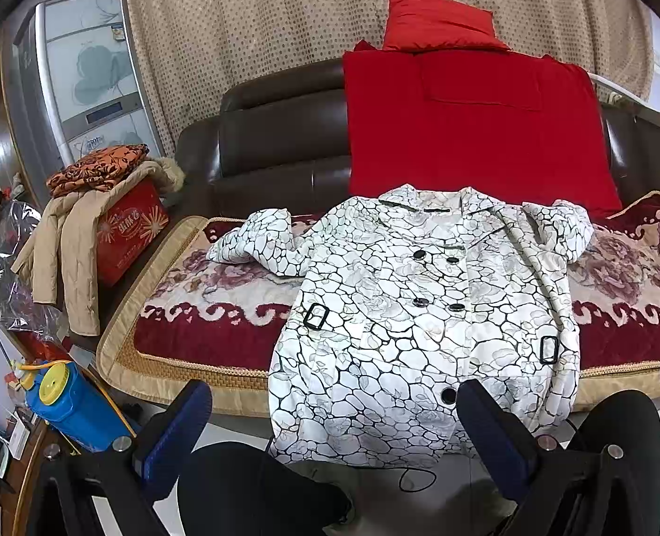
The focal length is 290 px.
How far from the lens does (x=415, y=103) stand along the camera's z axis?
0.709m

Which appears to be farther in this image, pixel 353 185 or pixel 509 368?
pixel 353 185

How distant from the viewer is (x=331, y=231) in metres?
0.597

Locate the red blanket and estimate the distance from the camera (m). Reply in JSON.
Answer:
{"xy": [469, 121], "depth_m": 0.667}

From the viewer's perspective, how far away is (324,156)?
0.800 m

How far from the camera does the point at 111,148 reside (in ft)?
1.988

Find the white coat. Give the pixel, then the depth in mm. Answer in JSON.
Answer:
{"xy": [422, 314], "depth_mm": 376}

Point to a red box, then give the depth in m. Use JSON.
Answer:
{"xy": [128, 231], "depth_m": 0.619}

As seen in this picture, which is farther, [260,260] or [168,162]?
[168,162]

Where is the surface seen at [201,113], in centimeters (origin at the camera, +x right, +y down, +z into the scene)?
(-55.3, -68.7, 104.0)

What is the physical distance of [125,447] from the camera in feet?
0.189

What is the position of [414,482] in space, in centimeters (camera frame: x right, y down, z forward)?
(19.3, 48.0, 50.0)

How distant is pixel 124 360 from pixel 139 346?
5.1 centimetres

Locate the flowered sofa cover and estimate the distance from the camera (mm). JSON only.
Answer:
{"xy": [221, 299], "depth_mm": 513}

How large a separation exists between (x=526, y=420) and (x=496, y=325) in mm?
144

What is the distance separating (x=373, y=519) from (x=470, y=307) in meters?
0.518

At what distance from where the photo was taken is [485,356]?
316 millimetres

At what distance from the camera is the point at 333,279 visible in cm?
46.1

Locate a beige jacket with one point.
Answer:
(65,242)

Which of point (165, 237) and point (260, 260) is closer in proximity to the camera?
point (260, 260)

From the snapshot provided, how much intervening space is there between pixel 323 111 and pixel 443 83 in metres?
0.369

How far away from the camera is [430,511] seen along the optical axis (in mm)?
440
